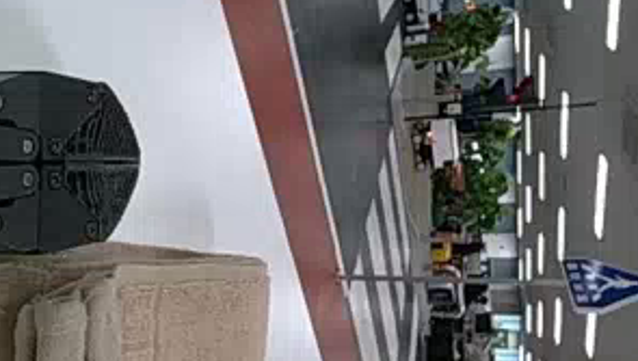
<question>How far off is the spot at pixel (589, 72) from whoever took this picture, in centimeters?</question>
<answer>634.1</answer>
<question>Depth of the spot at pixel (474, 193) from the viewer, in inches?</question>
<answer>408.3</answer>
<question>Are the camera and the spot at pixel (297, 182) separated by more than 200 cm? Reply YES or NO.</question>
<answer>YES</answer>
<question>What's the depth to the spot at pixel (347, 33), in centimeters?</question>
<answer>432.5</answer>
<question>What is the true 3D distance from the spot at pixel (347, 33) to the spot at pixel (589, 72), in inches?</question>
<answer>153.4</answer>
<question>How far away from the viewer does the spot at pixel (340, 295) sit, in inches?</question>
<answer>148.9</answer>
